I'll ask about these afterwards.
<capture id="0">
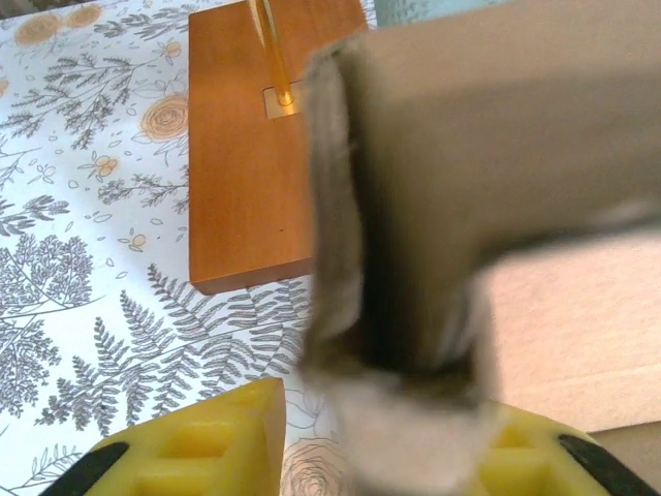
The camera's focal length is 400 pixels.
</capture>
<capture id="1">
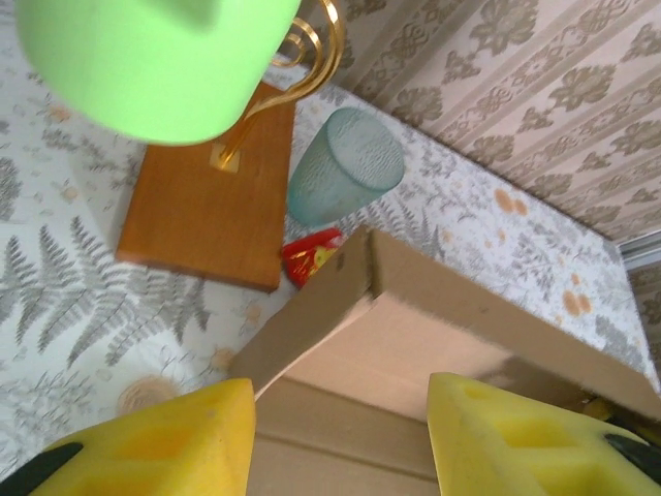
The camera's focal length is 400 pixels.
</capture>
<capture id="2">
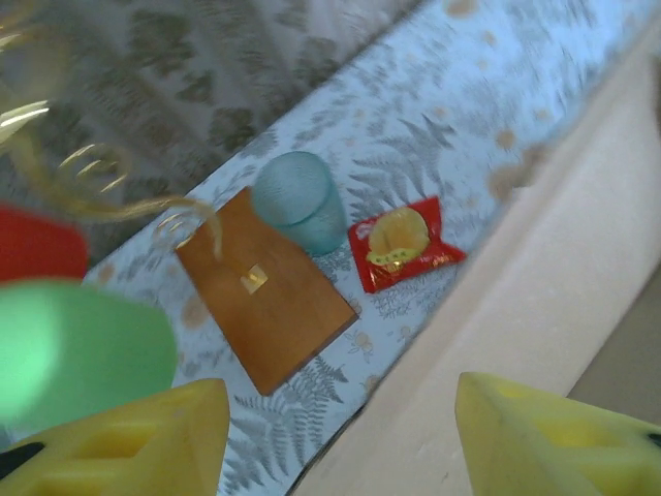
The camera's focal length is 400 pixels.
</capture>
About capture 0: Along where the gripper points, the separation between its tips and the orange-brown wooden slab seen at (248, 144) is 6 inches.
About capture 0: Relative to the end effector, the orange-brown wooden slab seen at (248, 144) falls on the left.
